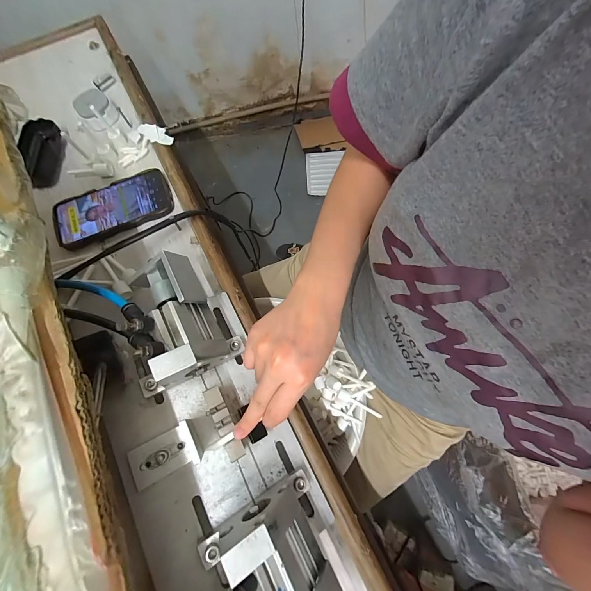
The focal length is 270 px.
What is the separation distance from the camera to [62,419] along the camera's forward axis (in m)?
0.18

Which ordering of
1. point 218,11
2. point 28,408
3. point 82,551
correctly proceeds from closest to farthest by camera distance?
1. point 82,551
2. point 28,408
3. point 218,11

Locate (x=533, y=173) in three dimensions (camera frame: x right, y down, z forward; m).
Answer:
(0.121, -0.062, 0.136)

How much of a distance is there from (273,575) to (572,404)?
235 millimetres

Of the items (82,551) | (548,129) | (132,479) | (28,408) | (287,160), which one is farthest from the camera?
(287,160)

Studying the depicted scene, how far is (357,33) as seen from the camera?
1125mm

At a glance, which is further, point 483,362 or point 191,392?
point 191,392

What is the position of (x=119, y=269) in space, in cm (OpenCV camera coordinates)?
(-24.0, -3.5, 36.5)

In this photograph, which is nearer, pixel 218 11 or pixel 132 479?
pixel 132 479

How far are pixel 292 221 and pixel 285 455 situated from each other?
1039mm

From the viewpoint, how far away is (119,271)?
0.36 m

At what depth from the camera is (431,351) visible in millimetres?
225

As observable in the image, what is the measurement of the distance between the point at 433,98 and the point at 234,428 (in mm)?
306

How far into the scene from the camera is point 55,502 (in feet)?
0.52

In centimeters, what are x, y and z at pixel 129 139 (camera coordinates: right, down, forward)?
(-27.1, -25.6, 43.7)

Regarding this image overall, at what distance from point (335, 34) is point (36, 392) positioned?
1500 millimetres

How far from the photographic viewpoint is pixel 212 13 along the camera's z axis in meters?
0.94

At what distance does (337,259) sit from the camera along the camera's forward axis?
259 millimetres

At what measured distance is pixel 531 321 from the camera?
166mm

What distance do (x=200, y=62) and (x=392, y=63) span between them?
4.106 feet

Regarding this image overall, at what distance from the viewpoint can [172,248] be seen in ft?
1.26

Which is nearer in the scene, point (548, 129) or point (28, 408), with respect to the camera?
point (548, 129)

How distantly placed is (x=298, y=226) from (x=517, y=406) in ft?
3.59
